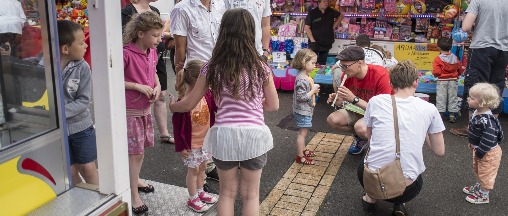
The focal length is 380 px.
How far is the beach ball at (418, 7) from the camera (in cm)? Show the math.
Edges: (410, 7), (426, 7)
Real size ≈ 28.9 cm
Size in the image = 426 − 410 = 16 px
Depth = focal length × real size / size in the image = 380 × 28.9 / 16 = 686.4 cm
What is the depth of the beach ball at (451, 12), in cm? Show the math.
Edges: (442, 11), (458, 11)
Real size ≈ 26.7 cm
Size in the image = 458 − 442 = 16 px
Depth = focal length × real size / size in the image = 380 × 26.7 / 16 = 634.1 cm
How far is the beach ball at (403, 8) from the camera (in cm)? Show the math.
Edges: (395, 7), (410, 7)
Real size ≈ 27.9 cm
Size in the image = 410 − 395 = 15 px
Depth = focal length × real size / size in the image = 380 × 27.9 / 15 = 706.8 cm
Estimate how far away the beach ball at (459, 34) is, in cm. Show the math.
Edges: (451, 35), (468, 35)
Real size ≈ 27.9 cm
Size in the image = 468 − 451 = 17 px
Depth = focal length × real size / size in the image = 380 × 27.9 / 17 = 623.6 cm
